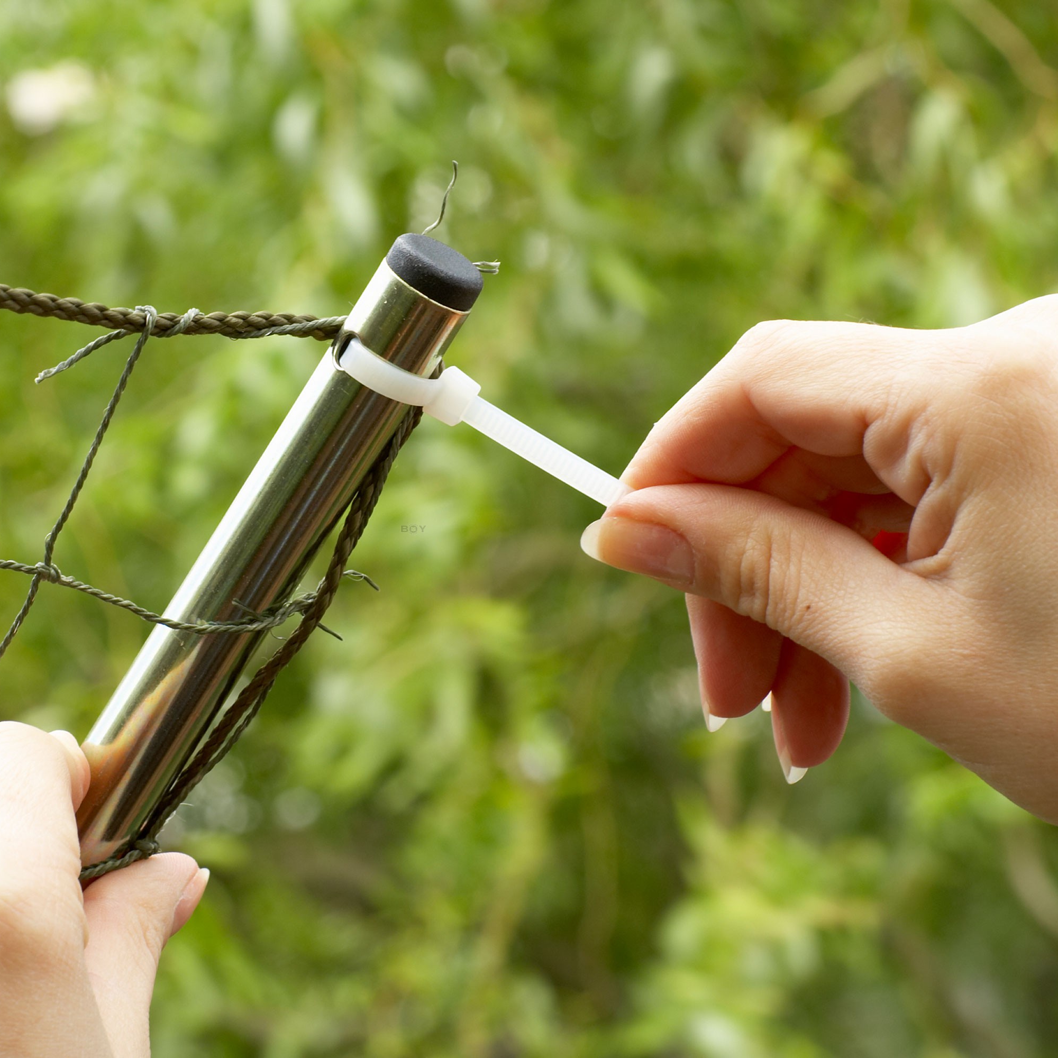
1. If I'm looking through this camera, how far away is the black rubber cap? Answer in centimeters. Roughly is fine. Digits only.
30
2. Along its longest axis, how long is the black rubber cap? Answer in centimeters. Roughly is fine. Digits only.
2
